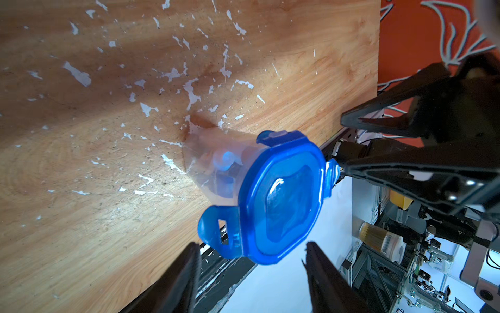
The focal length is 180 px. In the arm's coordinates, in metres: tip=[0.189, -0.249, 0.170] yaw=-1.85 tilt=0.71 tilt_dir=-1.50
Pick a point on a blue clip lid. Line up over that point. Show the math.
Blue clip lid: pixel (290, 178)
Where the gripper would land: (247, 245)
Error right in the picture ≈ 0.034 m
Error up in the picture ≈ 0.029 m
Picture right, in the arm's axes = (cos(yaw), sin(yaw)) = (cos(-1.85), sin(-1.85)) = (-0.276, -0.961)
Picture up, in the arm's axes = (-sin(yaw), cos(yaw)) = (0.961, -0.276)
Move = error right · picture right + error up · picture up = 0.034 · (-0.276, -0.961) + 0.029 · (0.961, -0.276) = (0.018, -0.041) m
Target = tip + move = (0.189, -0.249) + (0.018, -0.041) = (0.207, -0.290) m
Length of the move = √(0.018² + (-0.041)²) = 0.045 m
Lined up before moving (within 0.02 m)? 0.045 ≥ 0.02, so no
